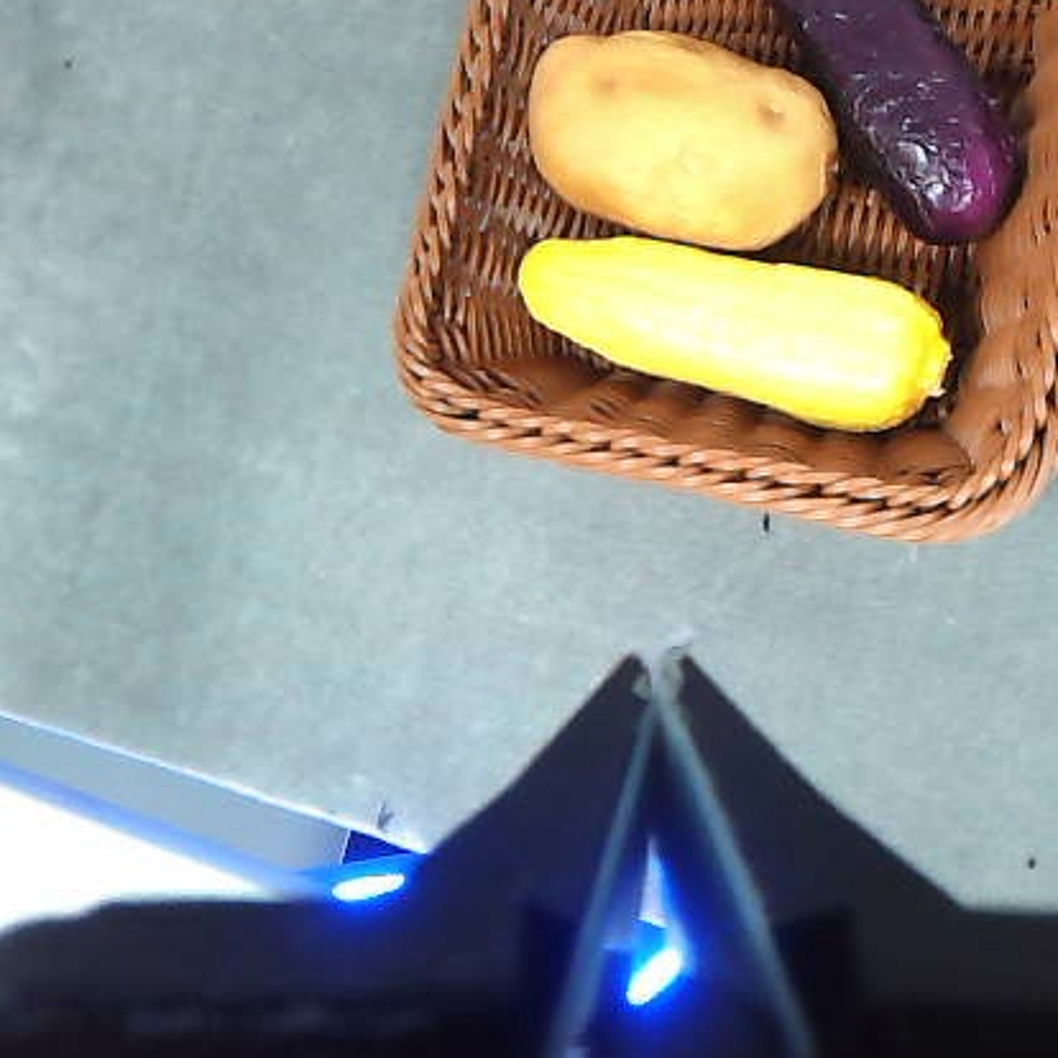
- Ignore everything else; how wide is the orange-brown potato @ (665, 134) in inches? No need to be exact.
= 2
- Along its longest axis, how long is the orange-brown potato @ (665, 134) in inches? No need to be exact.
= 4
